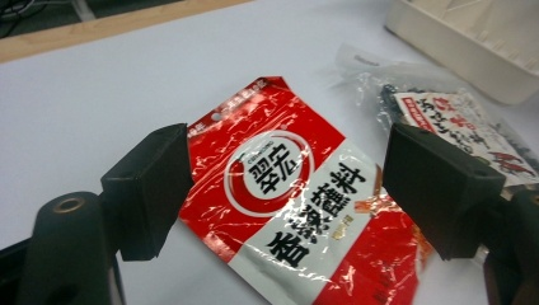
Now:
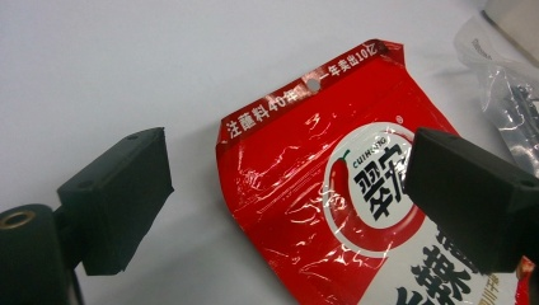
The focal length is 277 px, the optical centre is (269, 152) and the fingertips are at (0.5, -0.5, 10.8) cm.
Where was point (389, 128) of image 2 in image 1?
[276, 134]
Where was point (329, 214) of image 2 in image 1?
[230, 195]
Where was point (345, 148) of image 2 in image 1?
[241, 152]
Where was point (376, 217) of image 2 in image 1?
[265, 192]
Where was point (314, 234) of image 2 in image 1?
[220, 208]
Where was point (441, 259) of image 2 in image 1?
[312, 212]
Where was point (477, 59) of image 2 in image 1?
[362, 69]
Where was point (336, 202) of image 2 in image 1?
[234, 187]
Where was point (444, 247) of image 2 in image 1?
[316, 204]
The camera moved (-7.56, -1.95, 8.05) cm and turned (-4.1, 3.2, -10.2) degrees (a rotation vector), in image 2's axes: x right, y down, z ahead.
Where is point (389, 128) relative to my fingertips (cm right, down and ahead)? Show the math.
Same point in image 1: (276, 134)
Lens distortion: small
Without the rotation = (276, 134) rotated by (4.1, -3.2, 10.2) degrees = (265, 114)
Parallax in x = 265 − 389 = -124 px
Pixels from centre = 265 − 269 = -4 px
Depth = (focal length × move right − pixels from centre × move ahead) / parallax = (277 × (-7.56) − (-4) × 8.05) / (-124) = (-2094.12 − (-32.2)) / (-124) = -2061.92 / (-124) = 16.6 cm
Right of the camera = (x − centre x) × depth / focal length = (389 − 269) × 16.6 / 277 = 7.2 cm
Down from the camera = (y − centre y) × depth / focal length = (128 − 152) × 16.6 / 277 = -1.4 cm
Offset = (right, down, depth) − fingertips = (7.2, -1.4, 16.6) − (0.5, -0.5, 10.8) = (6.7, -0.9, 5.8) cm
Would closing now pinch that exact spot? no
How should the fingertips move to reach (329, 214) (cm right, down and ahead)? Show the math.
Same point in image 1: (230, 195)
Lens distortion: small
Without the rotation = (230, 195) rotated by (4.1, -3.2, 10.2) degrees = (209, 166)
Parallax in x = 209 − 329 = -120 px
Pixels from centre = 209 − 269 = -60 px
Depth = (focal length × move right − pixels from centre × move ahead) / parallax = (277 × (-7.56) − (-60) × 8.05) / (-120) = (-2094.12 − (-483)) / (-120) = -1611.12 / (-120) = 13.4 cm
Right of the camera = (x − centre x) × depth / focal length = (329 − 269) × 13.4 / 277 = 2.9 cm
Down from the camera = (y − centre y) × depth / focal length = (214 − 152) × 13.4 / 277 = 3.0 cm
Offset = (right, down, depth) − fingertips = (2.9, 3.0, 13.4) − (0.5, -0.5, 10.8) = (2.4, 3.5, 2.6) cm
Would closing now pinch that exact spot? no
